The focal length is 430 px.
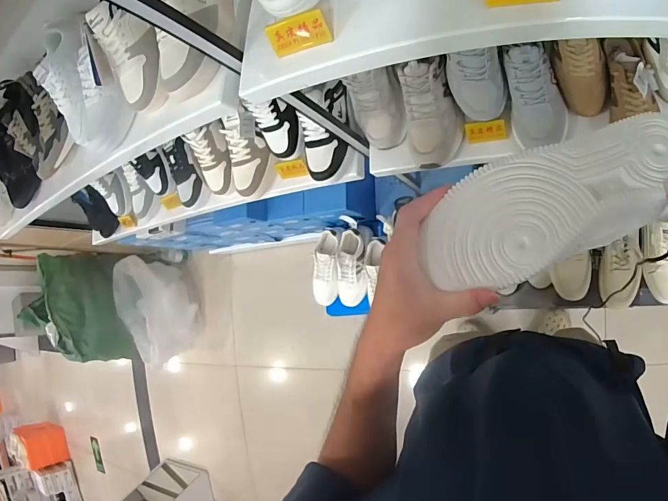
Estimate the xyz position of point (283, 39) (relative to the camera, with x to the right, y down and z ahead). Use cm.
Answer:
(-6.9, -24.4, 44.9)

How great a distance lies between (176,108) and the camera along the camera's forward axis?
0.56 m

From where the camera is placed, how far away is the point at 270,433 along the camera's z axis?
1.86 meters

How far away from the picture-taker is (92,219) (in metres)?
1.29

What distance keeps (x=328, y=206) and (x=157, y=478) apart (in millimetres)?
2070

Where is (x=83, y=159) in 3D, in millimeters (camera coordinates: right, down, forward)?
(-517, -198, 742)

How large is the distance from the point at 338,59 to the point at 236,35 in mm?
195

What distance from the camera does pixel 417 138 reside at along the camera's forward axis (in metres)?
0.74

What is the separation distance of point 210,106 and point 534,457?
535 mm

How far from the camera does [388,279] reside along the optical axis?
36.6 cm

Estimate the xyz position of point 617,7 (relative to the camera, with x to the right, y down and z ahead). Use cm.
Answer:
(26.0, -26.0, 30.4)

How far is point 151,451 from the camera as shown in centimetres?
232.6

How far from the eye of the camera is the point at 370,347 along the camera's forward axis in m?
0.37

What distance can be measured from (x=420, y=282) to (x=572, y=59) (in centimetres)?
52.3

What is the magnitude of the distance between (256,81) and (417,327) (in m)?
0.36

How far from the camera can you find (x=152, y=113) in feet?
1.93

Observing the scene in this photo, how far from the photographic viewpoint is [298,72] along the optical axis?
46.8 centimetres
